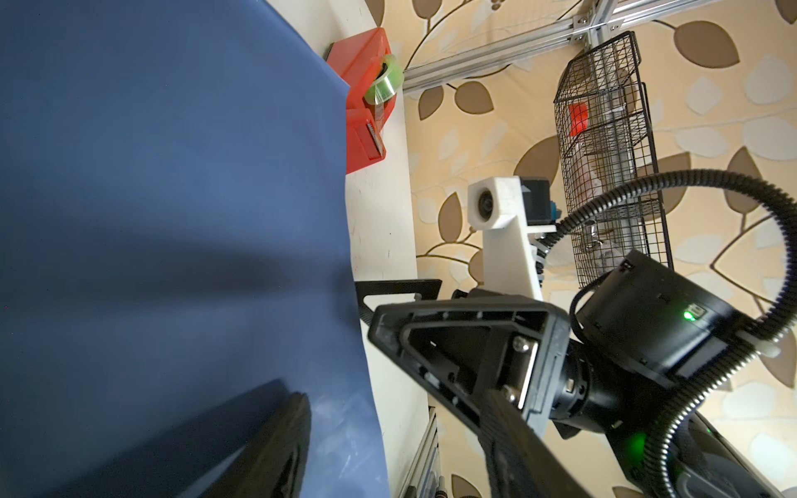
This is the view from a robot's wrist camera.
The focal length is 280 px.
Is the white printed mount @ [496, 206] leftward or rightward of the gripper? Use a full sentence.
To center on the white printed mount @ [496, 206], the arm must translate right.
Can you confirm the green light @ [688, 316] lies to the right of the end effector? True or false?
true
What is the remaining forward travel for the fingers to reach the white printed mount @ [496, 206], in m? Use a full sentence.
The along-axis distance from the fingertips to the white printed mount @ [496, 206] works out to 0.107 meters.
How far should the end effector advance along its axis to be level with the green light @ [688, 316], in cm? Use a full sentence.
Ignoring sideways offset, the green light @ [688, 316] is ahead of the fingertips along the approach axis by 4.9 centimeters.
